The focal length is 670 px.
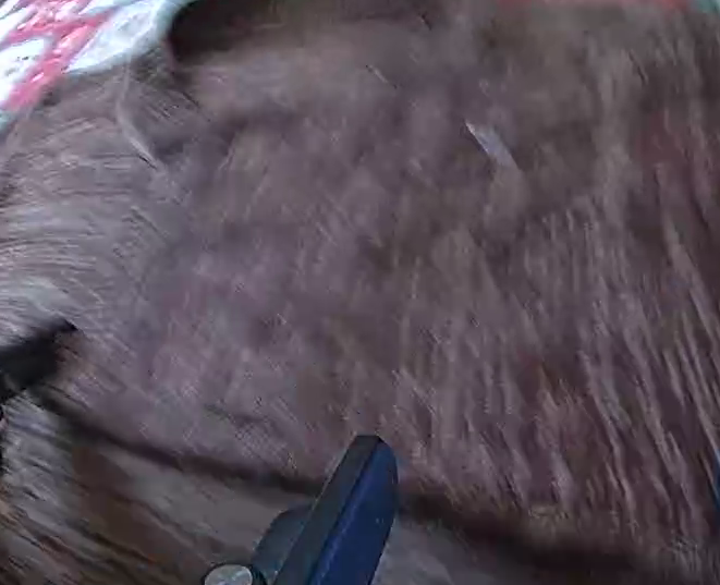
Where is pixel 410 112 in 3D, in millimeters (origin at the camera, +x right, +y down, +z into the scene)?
(15, -58, 212)

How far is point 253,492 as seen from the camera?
150mm

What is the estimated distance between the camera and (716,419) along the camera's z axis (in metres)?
0.11

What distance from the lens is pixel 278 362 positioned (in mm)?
171

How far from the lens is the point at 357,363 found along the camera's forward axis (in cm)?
16.0

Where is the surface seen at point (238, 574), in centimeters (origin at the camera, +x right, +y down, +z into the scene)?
(-1.8, 3.6, 8.2)

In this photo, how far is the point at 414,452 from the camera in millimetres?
138

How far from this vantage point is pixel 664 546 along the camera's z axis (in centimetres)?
10.0

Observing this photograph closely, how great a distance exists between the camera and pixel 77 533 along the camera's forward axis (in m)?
0.17

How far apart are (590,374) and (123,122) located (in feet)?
0.83

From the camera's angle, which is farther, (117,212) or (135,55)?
(135,55)

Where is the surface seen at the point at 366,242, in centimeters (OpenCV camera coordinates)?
(0.2, -1.4, 18.3)

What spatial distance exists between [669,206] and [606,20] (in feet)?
0.30

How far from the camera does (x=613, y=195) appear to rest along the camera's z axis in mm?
155

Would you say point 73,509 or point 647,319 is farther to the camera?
point 73,509

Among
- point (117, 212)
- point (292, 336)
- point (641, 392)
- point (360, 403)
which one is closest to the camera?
point (641, 392)

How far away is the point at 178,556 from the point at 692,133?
0.549 ft

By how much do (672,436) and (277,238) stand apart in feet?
0.42

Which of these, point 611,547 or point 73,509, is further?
point 73,509

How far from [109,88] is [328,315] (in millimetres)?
234

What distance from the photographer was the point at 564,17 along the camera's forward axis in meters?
0.21

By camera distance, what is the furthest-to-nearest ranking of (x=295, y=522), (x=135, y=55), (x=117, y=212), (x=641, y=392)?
(x=135, y=55)
(x=117, y=212)
(x=641, y=392)
(x=295, y=522)

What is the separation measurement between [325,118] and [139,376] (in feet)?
0.35
